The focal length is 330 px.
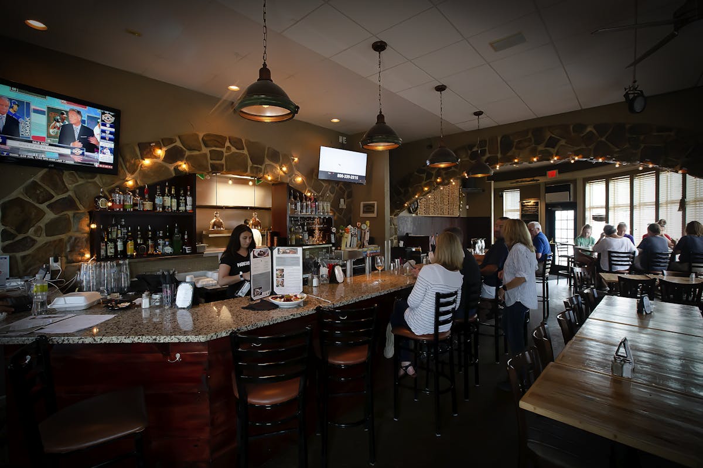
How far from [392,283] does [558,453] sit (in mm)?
2048

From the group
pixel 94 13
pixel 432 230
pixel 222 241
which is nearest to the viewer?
pixel 94 13

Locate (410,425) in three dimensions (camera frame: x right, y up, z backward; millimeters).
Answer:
(484, -1576, -2748)

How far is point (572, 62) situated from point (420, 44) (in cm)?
202

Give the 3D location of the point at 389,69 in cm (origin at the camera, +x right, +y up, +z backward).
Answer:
(49, 212, -432)

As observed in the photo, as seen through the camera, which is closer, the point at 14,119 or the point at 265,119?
the point at 265,119

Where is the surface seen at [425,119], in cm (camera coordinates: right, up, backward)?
(142, 221, -641)

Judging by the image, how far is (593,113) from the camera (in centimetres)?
575

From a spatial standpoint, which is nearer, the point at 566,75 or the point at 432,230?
the point at 566,75

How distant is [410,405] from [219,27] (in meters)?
4.07

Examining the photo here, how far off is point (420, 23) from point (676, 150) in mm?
4706

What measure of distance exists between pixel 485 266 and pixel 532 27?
9.04 ft

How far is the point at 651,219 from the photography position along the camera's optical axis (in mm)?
8273

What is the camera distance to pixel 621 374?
1.80 m

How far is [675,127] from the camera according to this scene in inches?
201

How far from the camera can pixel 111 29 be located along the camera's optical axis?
3.37 meters

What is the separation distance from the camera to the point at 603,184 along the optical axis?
9766 millimetres

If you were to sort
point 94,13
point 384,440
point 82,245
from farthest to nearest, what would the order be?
point 82,245 > point 94,13 > point 384,440

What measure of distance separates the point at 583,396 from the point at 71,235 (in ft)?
16.8

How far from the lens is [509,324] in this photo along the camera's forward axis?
3631 mm

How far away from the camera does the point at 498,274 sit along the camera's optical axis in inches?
170

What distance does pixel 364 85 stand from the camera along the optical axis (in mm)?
4773
